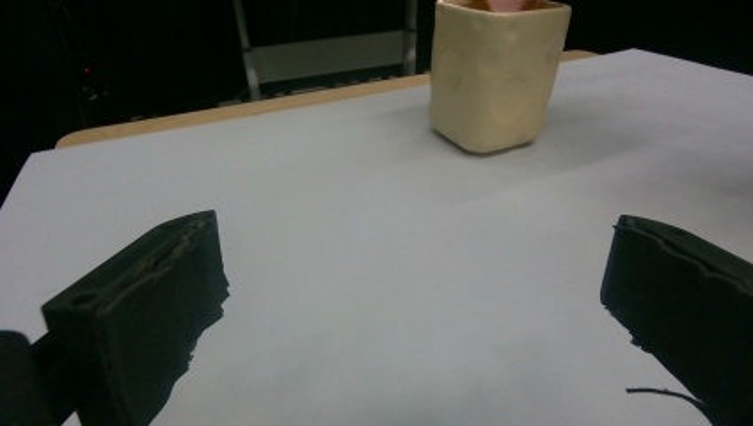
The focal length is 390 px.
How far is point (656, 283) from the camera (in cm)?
7.8
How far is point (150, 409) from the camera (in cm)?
6.3
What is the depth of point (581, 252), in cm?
23.2
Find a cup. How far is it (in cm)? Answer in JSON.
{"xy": [498, 75], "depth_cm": 28.4}
